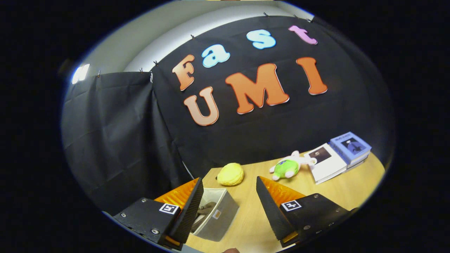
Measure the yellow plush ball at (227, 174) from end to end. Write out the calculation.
Physical size ≈ 14.6 cm
Edges: (217, 174), (244, 174)
Size in pixels = 244 − 217 = 27 px
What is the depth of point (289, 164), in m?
0.442
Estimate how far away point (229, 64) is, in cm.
68.9
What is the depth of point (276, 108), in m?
0.674
